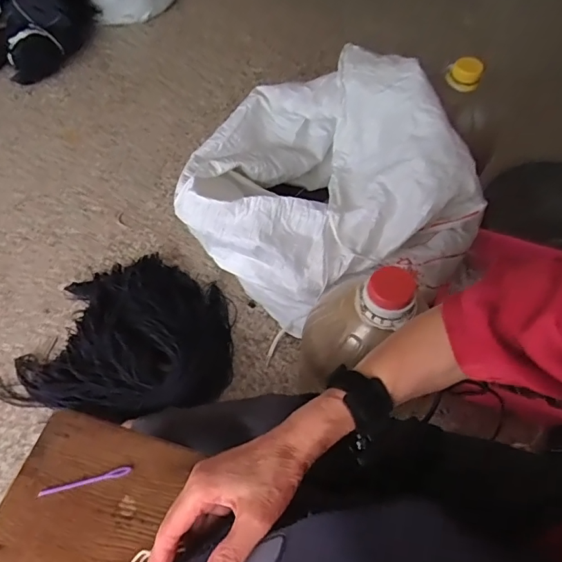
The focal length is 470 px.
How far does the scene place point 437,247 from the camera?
910 millimetres

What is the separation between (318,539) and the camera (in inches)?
12.26

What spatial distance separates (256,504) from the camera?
1.114ft

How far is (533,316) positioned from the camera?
363 mm

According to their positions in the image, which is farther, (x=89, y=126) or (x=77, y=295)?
(x=89, y=126)

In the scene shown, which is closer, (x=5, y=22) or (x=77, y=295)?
(x=77, y=295)

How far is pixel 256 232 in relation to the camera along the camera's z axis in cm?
91.4

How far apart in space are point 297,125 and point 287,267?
0.389 m

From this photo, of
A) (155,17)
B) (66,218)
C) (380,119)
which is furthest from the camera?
(155,17)

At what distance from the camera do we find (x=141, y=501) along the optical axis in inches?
16.80

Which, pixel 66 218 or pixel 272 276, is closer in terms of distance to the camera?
pixel 272 276

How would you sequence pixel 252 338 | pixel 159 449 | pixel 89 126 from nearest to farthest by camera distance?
pixel 159 449, pixel 252 338, pixel 89 126

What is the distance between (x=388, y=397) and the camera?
0.381 m

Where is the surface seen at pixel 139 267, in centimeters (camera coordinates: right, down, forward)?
(-31.6, -3.1, 104.7)

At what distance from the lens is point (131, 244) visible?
113.3 cm

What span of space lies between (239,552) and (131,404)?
0.577 meters

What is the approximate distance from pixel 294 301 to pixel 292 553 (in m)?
0.649

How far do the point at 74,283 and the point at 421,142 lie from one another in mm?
777

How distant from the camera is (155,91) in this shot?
1.455 meters

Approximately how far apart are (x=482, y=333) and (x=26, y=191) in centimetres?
119.8

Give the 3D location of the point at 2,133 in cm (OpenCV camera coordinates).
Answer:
(-77.9, -41.4, 131.3)

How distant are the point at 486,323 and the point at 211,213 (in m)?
0.636

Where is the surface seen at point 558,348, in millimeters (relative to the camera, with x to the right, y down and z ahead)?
(208, 51, 352)
